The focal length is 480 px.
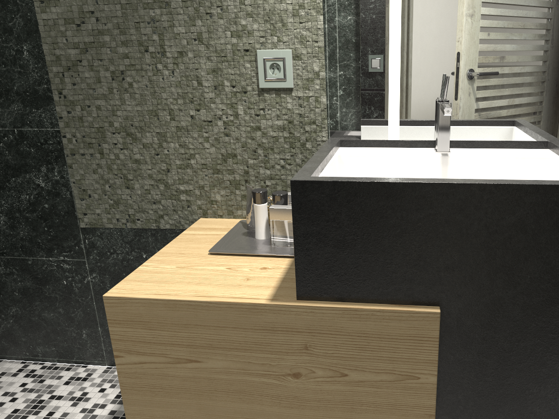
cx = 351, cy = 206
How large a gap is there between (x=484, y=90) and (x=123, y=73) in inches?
50.7

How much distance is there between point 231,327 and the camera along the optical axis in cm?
126

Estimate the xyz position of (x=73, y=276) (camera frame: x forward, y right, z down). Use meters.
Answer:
(2.04, -1.19, 0.30)

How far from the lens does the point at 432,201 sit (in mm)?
1120

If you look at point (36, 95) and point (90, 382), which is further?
point (90, 382)

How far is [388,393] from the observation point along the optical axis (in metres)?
1.27

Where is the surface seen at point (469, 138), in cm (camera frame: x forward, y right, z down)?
(163, 41, -23)

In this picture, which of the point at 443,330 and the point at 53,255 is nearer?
the point at 443,330

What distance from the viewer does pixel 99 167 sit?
187 centimetres

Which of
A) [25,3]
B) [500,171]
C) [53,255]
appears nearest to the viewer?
[500,171]

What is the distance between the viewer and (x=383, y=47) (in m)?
1.57

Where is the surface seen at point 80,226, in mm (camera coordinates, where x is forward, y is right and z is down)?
(1956, -1109, 85)

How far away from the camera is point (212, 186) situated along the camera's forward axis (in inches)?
72.3

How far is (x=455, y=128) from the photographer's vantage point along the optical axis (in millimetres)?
1625

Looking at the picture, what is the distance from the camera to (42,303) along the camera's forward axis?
6.88 feet

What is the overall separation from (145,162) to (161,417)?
0.94 m

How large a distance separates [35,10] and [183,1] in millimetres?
559

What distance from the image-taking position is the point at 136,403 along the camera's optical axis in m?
1.38

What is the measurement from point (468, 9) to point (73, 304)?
1987mm

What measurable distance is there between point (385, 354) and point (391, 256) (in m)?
0.27

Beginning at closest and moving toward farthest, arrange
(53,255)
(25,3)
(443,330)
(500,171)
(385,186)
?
(385,186), (443,330), (500,171), (25,3), (53,255)

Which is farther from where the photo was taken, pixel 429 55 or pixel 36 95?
pixel 36 95

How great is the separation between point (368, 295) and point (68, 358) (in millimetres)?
1709
